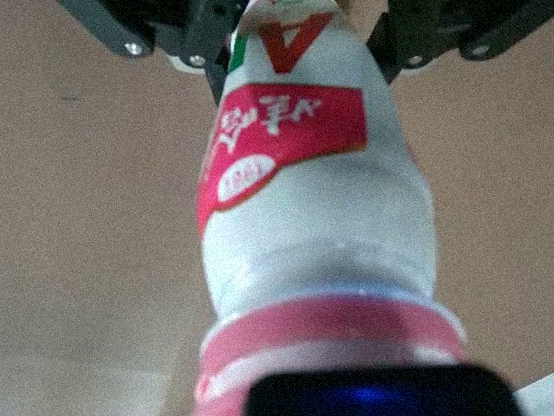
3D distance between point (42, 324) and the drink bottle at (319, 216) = 42.9 cm
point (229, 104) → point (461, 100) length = 19.3 cm
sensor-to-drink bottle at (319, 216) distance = 5.4 cm
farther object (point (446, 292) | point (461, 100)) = point (446, 292)
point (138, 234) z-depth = 28.2 cm
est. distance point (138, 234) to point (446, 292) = 30.7 cm
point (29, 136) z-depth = 22.2 cm
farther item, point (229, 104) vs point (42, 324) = point (42, 324)
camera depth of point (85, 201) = 25.9 cm
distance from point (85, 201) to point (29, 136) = 5.9 cm
